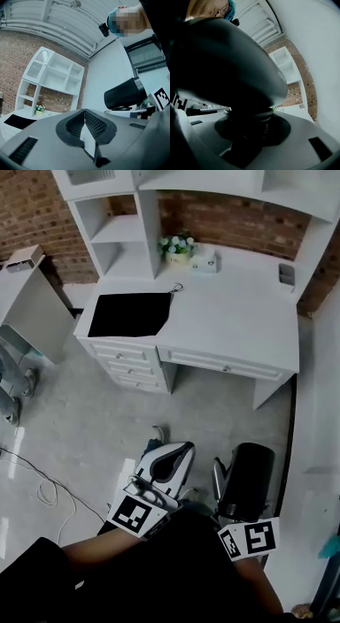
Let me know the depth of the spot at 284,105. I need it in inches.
37.4
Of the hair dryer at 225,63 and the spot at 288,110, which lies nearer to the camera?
hair dryer at 225,63
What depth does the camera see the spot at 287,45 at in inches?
36.2
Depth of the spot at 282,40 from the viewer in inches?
38.5
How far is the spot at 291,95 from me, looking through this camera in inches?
34.8
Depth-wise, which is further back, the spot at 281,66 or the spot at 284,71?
spot at 284,71
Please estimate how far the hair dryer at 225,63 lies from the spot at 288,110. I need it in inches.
43.9
